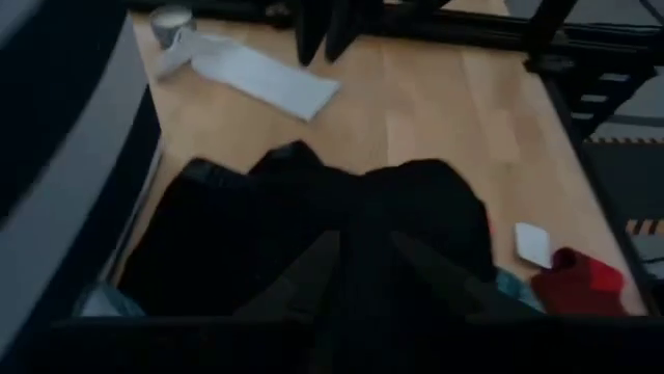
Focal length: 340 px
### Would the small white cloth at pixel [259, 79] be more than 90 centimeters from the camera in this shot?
Nope.

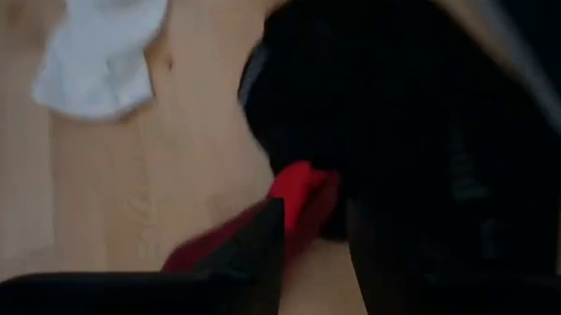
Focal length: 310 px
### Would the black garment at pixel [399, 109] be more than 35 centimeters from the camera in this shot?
Nope.

